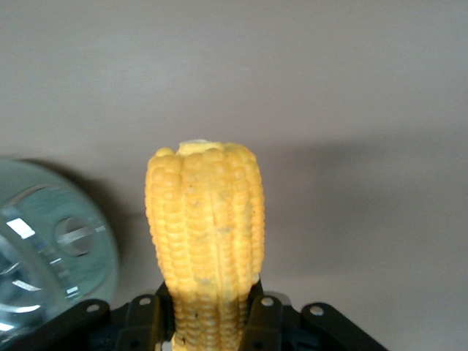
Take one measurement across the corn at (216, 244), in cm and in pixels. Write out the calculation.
Real size: about 4.7 cm
Endpoints: (156, 249), (263, 241)
Size in the image = sqrt((263 - 156)^2 + (249 - 241)^2) = 107 px
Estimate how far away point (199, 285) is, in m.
0.120
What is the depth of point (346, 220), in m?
0.349
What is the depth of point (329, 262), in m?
0.365
